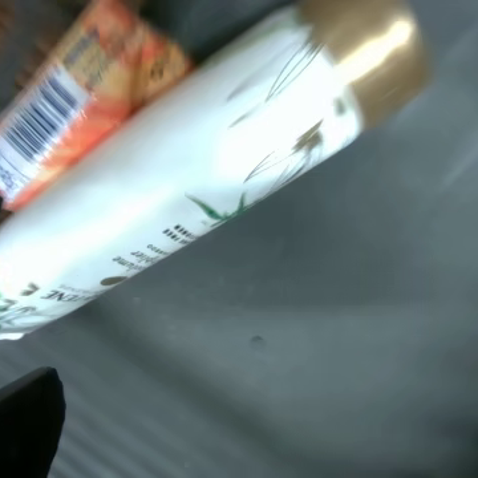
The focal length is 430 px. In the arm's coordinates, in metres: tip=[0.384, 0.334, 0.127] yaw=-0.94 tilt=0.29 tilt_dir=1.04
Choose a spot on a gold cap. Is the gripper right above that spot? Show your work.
Gold cap: at (365, 28)
Spot straight below the gripper: (294, 272)
Gap right in the image ≈ 0.022 m
Gap up in the image ≈ 0.088 m
Image right, in the arm's axes = (cos(yaw), sin(yaw)) = (cos(-0.94), sin(-0.94)) = (0.590, -0.808)
Image up, in the arm's axes = (-sin(yaw), cos(yaw)) = (0.808, 0.590)
Move = gap right * image right + gap up * image up = 0.022 * (0.590, -0.808) + 0.088 * (0.808, 0.590) = (0.084, 0.034) m
Target = tip + move = (0.384, 0.334) + (0.084, 0.034) = (0.468, 0.368) m
Distance to move = sqrt(0.084^2 + 0.034^2) = 0.091 m
Lined up (within 0.02 m)? 0.091 >= 0.02, so no
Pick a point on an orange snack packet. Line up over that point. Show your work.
Orange snack packet: at (114, 64)
Spot straight below the gripper: (294, 272)
Gap right in the image ≈ -0.054 m
Gap up in the image ≈ 0.079 m
Image right, in the arm's axes = (cos(yaw), sin(yaw)) = (cos(-0.94), sin(-0.94)) = (0.590, -0.808)
Image up, in the arm's axes = (-sin(yaw), cos(yaw)) = (0.808, 0.590)
Move = gap right * image right + gap up * image up = -0.054 * (0.590, -0.808) + 0.079 * (0.808, 0.590) = (0.032, 0.090) m
Target = tip + move = (0.384, 0.334) + (0.032, 0.090) = (0.416, 0.424) m
Distance to move = sqrt(0.032^2 + 0.090^2) = 0.096 m
Lined up to begin with (within 0.02 m)? 0.096 >= 0.02, so no
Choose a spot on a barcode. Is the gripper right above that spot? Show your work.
Barcode: at (47, 114)
Spot straight below the gripper: (294, 272)
Gap right in the image ≈ -0.075 m
Gap up in the image ≈ 0.063 m
Image right, in the arm's axes = (cos(yaw), sin(yaw)) = (cos(-0.94), sin(-0.94)) = (0.590, -0.808)
Image up, in the arm's axes = (-sin(yaw), cos(yaw)) = (0.808, 0.590)
Move = gap right * image right + gap up * image up = -0.075 * (0.590, -0.808) + 0.063 * (0.808, 0.590) = (0.007, 0.098) m
Target = tip + move = (0.384, 0.334) + (0.007, 0.098) = (0.391, 0.432) m
Distance to move = sqrt(0.007^2 + 0.098^2) = 0.098 m
Lined up (within 0.02 m)? 0.098 >= 0.02, so no
